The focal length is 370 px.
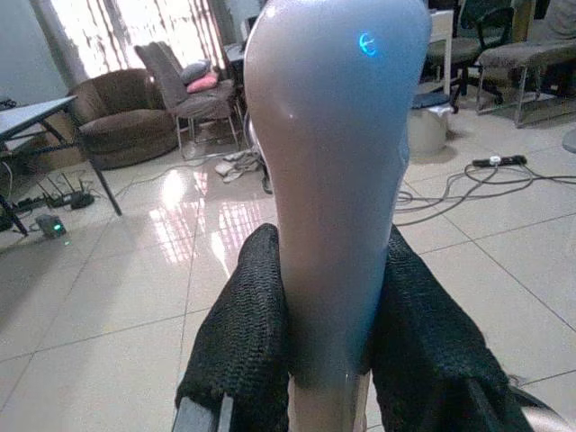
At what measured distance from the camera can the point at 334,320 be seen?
67 millimetres

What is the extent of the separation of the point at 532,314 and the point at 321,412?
3.625 feet

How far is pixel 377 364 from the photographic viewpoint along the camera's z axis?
0.07 metres

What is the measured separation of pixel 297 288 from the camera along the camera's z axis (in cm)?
6.6

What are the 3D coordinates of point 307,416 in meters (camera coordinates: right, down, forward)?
(0.004, 0.046, 0.085)

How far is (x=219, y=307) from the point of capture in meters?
0.07

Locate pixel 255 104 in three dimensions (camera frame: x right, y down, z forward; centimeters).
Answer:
(-0.6, -1.9, 6.1)

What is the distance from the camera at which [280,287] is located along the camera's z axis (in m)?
0.07

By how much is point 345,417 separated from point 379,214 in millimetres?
54

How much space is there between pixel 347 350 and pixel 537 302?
114.9 cm

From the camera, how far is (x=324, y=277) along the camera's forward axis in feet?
0.20

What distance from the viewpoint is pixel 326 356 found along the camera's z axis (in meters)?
0.07

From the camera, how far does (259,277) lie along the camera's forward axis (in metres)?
0.07

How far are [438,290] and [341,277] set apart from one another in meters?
0.02

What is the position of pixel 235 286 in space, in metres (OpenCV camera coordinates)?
(-0.010, 0.013, 0.068)

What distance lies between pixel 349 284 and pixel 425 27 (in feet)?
0.15

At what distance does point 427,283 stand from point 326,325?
2.0cm

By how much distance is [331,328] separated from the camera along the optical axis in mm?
68
